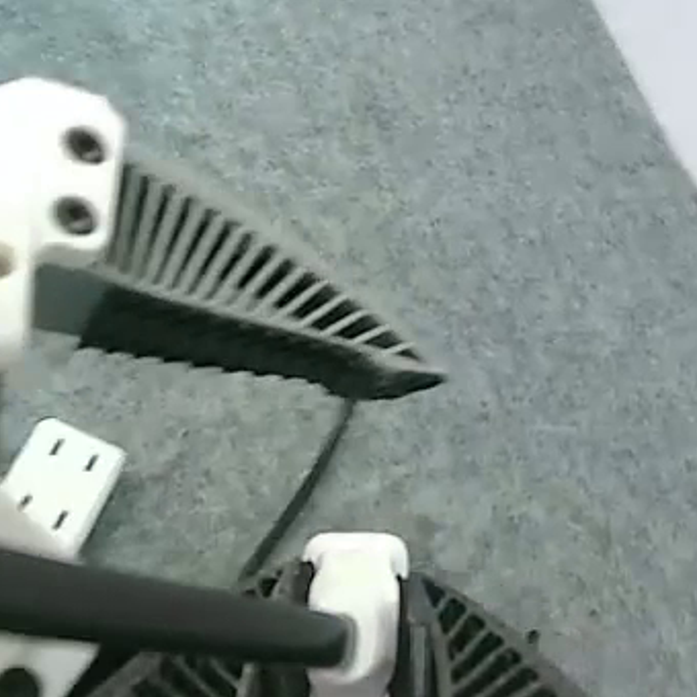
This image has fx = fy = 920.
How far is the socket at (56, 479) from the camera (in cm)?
28.5
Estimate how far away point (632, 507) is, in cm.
41.8
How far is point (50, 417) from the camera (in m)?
0.323
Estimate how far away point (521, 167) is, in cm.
47.8
